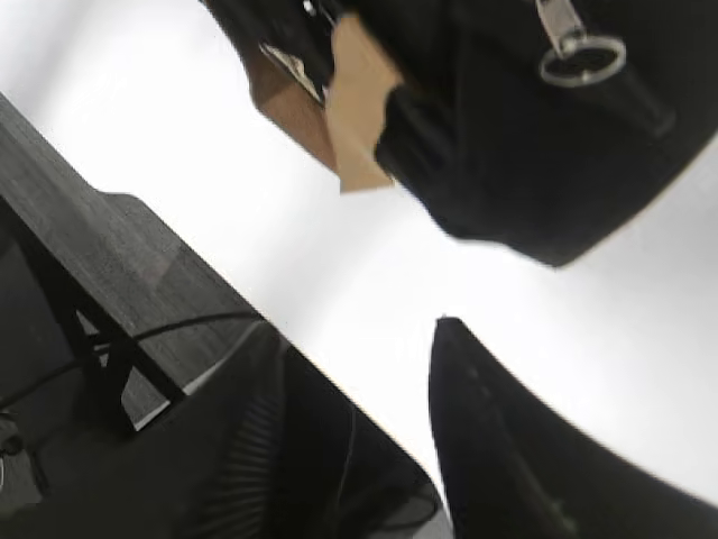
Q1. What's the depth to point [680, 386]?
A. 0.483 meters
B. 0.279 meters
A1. B

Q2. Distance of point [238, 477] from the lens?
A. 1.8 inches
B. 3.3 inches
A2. B

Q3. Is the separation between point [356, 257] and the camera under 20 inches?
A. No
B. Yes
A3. B

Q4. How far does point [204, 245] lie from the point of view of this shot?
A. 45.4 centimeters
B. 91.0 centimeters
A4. A

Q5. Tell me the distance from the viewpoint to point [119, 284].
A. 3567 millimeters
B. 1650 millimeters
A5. B

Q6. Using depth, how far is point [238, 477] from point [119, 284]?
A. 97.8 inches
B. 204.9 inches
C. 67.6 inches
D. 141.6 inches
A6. C

